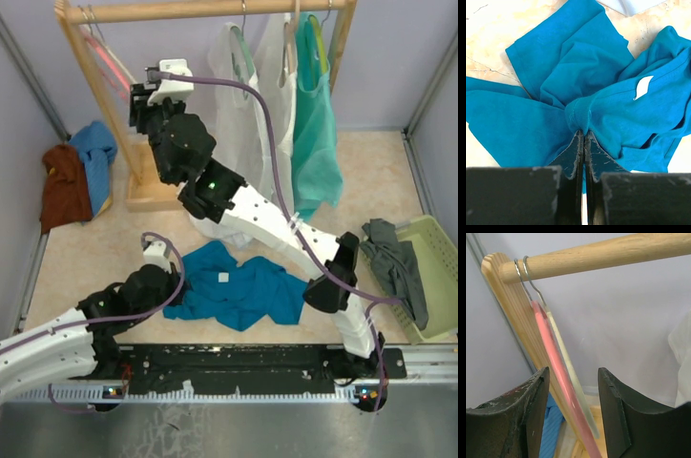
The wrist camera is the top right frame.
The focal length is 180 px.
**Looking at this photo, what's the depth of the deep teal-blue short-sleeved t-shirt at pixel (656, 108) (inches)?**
about 8.7 in

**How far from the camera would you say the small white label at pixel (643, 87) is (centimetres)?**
about 21.1 cm

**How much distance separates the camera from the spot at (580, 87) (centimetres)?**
about 20.2 cm

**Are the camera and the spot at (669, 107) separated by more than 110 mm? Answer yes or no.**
yes

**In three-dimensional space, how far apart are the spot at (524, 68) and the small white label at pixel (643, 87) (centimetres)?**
about 13.7 cm

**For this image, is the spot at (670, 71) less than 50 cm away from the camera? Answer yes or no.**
yes

